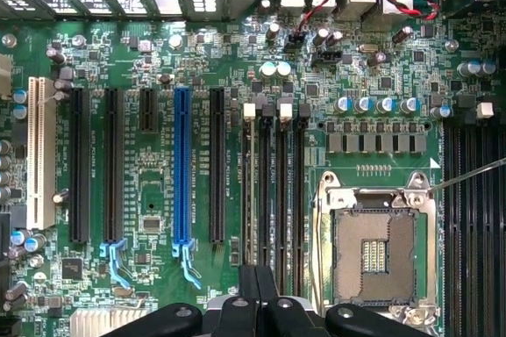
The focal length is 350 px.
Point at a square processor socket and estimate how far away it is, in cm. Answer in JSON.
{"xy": [374, 239], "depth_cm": 21.0}
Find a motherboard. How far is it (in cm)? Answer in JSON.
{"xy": [173, 154], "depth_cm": 20.9}
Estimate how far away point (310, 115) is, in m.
0.19
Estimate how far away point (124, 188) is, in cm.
20.8
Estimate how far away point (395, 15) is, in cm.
18.7
